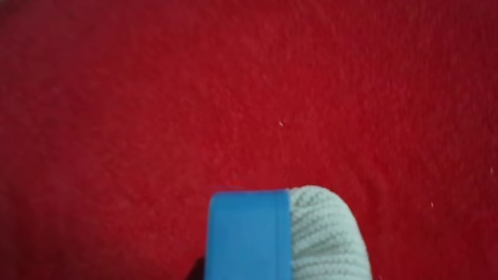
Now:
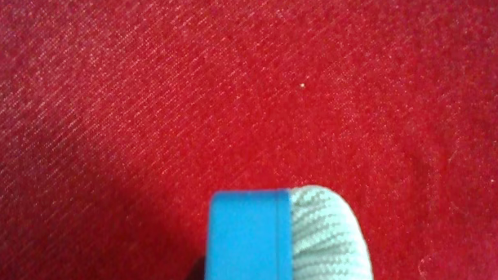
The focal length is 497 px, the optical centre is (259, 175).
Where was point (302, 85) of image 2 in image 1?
[281, 122]
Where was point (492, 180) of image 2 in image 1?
[432, 206]
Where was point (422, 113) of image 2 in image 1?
[370, 150]
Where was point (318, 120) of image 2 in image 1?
[293, 149]
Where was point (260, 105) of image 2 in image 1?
[251, 136]
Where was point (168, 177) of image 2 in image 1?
[184, 184]
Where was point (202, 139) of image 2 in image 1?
[210, 157]
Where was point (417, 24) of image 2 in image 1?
[360, 87]
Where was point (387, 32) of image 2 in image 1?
[339, 92]
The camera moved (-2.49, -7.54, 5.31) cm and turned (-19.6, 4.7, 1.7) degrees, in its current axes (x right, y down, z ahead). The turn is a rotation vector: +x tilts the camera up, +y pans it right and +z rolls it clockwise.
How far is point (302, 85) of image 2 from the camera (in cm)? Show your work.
Same point in image 1: (281, 122)
Lens distortion: small
With the camera's turn undone = (281, 122) rotated by (19.6, -4.7, -1.7) degrees = (235, -64)
Parallax in y = -64 - 85 = -149 px
Pixels from centre = -64 - 175 = -239 px
Depth = (focal length * move down - pixels from centre * move ahead) / parallax = (497 * (-7.54) - (-239) * 5.31) / (-149) = (-3747.38 - (-1269.09)) / (-149) = -2478.29 / (-149) = 16.6 cm
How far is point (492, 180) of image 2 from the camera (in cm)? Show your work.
Same point in image 1: (432, 206)
Lens distortion: small
With the camera's turn undone = (432, 206) rotated by (19.6, -4.7, -1.7) degrees = (391, 29)
Parallax in y = 29 - 180 = -151 px
Pixels from centre = 29 - 175 = -146 px
Depth = (focal length * move down - pixels from centre * move ahead) / parallax = (497 * (-7.54) - (-146) * 5.31) / (-151) = (-3747.38 - (-775.26)) / (-151) = -2972.12 / (-151) = 19.7 cm
